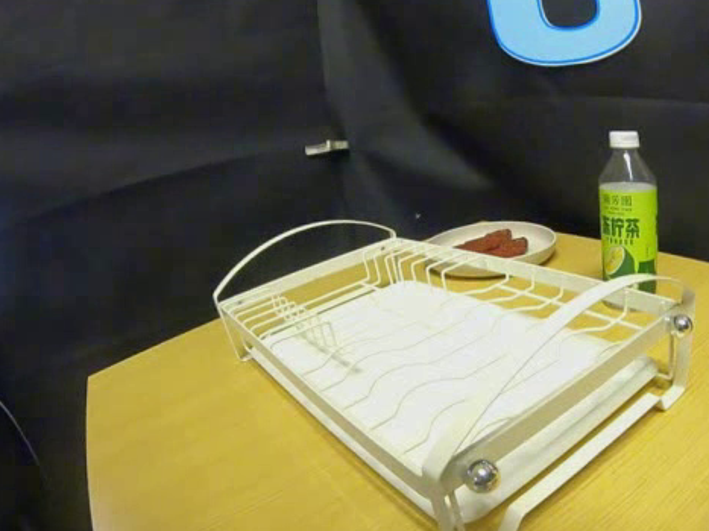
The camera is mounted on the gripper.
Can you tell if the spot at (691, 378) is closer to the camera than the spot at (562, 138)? Yes
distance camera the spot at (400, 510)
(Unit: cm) About 26.8cm
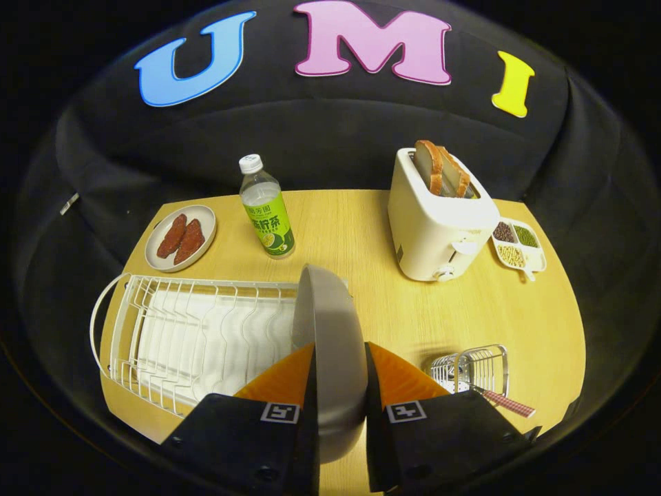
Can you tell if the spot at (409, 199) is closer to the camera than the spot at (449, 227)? No
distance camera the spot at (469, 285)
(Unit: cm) About 33.8cm
